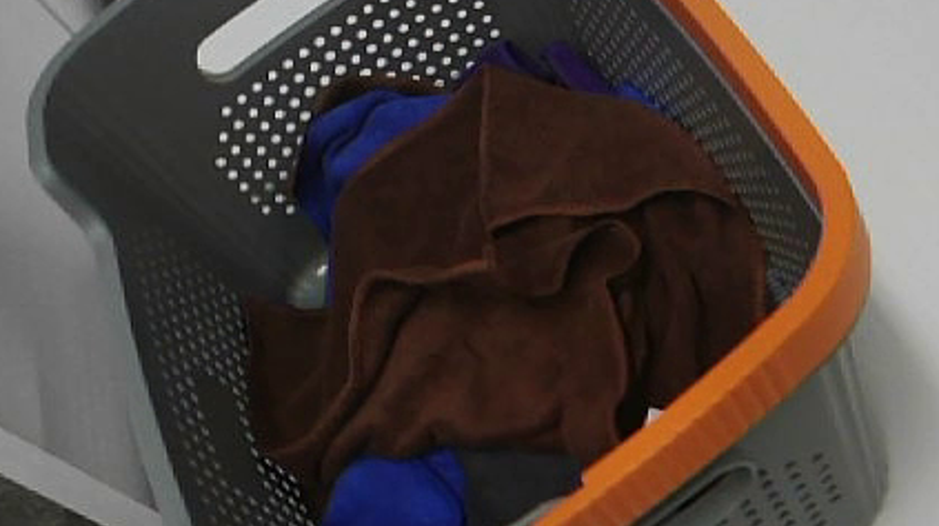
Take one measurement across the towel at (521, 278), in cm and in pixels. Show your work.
Real span ≈ 23.7 cm
Edges: (289, 470), (692, 138)
Span in pixels = √((692 - 289)² + (470 - 138)²) = 522 px
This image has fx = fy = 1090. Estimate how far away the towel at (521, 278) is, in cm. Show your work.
Depth = focal length · real span / span in pixels = 1090 · 23.7 / 522 = 49.5 cm
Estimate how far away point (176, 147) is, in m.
0.57
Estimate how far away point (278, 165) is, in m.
0.61
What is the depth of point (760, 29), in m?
0.62
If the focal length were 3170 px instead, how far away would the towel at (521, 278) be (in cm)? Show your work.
Depth = focal length · real span / span in pixels = 3170 · 23.7 / 522 = 143.9 cm
